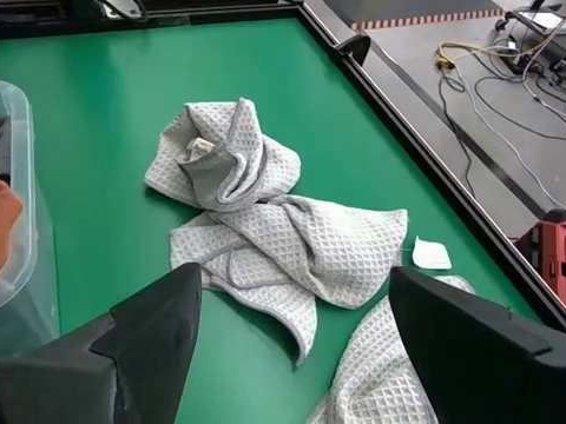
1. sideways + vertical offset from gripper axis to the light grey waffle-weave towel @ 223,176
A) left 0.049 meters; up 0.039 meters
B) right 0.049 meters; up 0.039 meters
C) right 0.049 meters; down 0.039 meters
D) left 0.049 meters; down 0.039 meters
D
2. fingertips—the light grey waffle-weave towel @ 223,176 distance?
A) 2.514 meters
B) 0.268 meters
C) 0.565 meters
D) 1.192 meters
B
